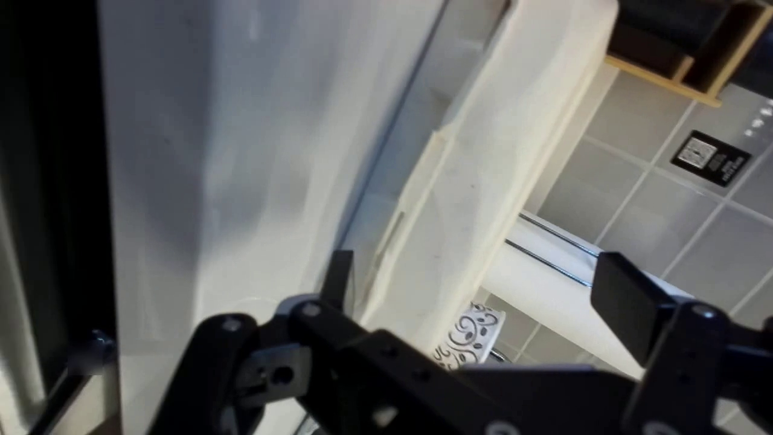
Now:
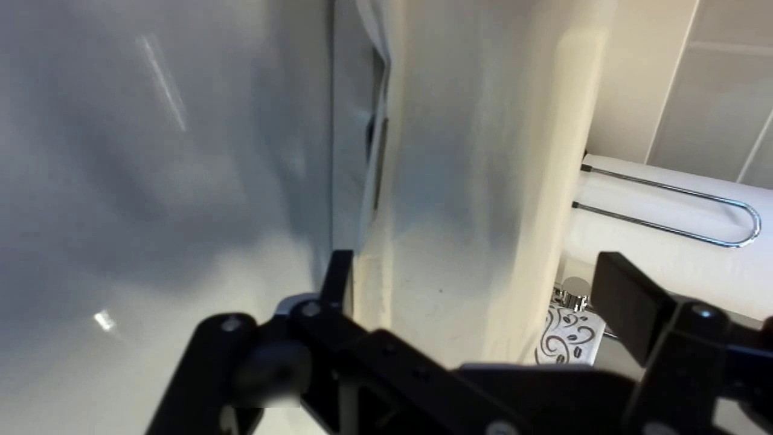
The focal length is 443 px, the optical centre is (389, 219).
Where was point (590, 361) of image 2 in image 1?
[491, 341]
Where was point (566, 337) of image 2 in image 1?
[476, 319]
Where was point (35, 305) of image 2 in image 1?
[306, 69]
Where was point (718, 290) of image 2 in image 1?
[572, 319]
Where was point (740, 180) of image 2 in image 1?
[596, 244]
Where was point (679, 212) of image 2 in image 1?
[559, 253]
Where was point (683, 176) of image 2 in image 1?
[563, 229]
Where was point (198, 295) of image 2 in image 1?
[338, 134]
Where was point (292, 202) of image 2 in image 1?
[391, 103]
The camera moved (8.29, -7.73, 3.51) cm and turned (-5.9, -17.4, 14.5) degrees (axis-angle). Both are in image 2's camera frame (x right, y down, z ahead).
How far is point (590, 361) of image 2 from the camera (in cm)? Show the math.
Same point in image 1: (491, 341)
Lens distortion: small
With the camera's turn undone = (491, 341) rotated by (5.9, 17.4, -14.5) degrees = (669, 256)
Parallax in y = 256 - 361 = -105 px
Pixels from centre = 256 - 219 = 37 px
Depth = (focal length * move down - pixels from centre * move ahead) / parallax = (443 * (-7.73) - 37 * 3.51) / (-105) = (-3424.39 - 129.87) / (-105) = -3554.26 / (-105) = 33.9 cm
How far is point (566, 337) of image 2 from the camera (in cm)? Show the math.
Same point in image 1: (476, 319)
Lens distortion: small
With the camera's turn undone = (476, 319) rotated by (5.9, 17.4, -14.5) degrees = (646, 236)
Parallax in y = 236 - 337 = -101 px
Pixels from centre = 236 - 219 = 17 px
Depth = (focal length * move down - pixels from centre * move ahead) / parallax = (443 * (-7.73) - 17 * 3.51) / (-101) = (-3424.39 - 59.67) / (-101) = -3484.06 / (-101) = 34.5 cm
